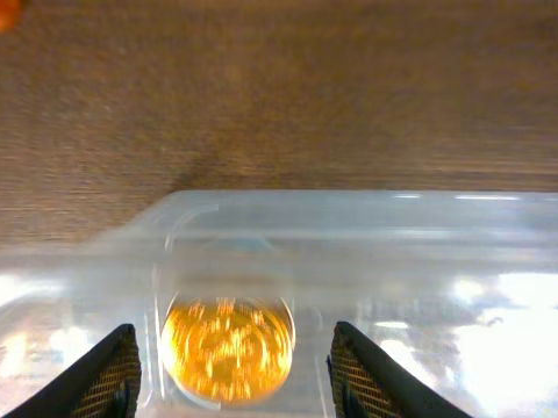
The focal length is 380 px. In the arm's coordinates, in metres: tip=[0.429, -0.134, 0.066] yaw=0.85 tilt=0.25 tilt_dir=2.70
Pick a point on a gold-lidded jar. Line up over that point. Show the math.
Gold-lidded jar: at (228, 334)
Where the gripper would land: (237, 319)
Error right in the image ≈ -0.003 m
Error up in the image ≈ -0.005 m
Image right, in the arm's axes = (cos(yaw), sin(yaw)) = (cos(0.85), sin(0.85)) = (0.660, 0.751)
Image up, in the arm's axes = (-sin(yaw), cos(yaw)) = (-0.751, 0.660)
Move = error right * image right + error up * image up = -0.003 * (0.660, 0.751) + (-0.005) * (-0.751, 0.660) = (0.002, -0.006) m
Target = tip + move = (0.429, -0.134) + (0.002, -0.006) = (0.431, -0.140) m
Length of the move = sqrt(0.002^2 + (-0.006)^2) = 0.006 m
Already lined up (within 0.02 m)? 0.006 < 0.02, so yes
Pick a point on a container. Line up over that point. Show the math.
Container: at (463, 273)
Where the gripper would land: (237, 319)
Error right in the image ≈ 0.090 m
Error up in the image ≈ -0.006 m, after correcting for the viewing angle (in raw pixels, the point is above the landing spot)
Image right, in the arm's axes = (cos(yaw), sin(yaw)) = (cos(0.85), sin(0.85)) = (0.660, 0.751)
Image up, in the arm's axes = (-sin(yaw), cos(yaw)) = (-0.751, 0.660)
Move = error right * image right + error up * image up = 0.090 * (0.660, 0.751) + (-0.006) * (-0.751, 0.660) = (0.064, 0.064) m
Target = tip + move = (0.429, -0.134) + (0.064, 0.064) = (0.493, -0.070) m
Length of the move = sqrt(0.064^2 + 0.064^2) = 0.091 m
Already lined up (within 0.02 m)? 0.091 >= 0.02, so no
